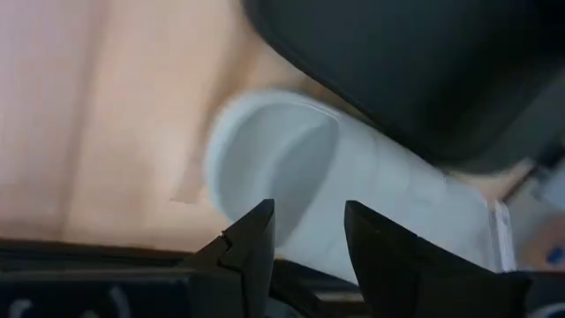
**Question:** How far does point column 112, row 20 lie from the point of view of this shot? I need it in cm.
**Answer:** Around 13.9 cm.

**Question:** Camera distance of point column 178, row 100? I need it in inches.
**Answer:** Around 6.7 in.

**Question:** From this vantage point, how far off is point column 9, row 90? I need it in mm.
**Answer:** Around 140 mm.

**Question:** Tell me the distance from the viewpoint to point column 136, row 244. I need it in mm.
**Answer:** Around 214 mm.

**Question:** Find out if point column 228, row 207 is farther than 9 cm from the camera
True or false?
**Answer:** True.

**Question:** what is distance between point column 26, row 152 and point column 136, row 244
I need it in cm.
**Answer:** Around 9.4 cm.

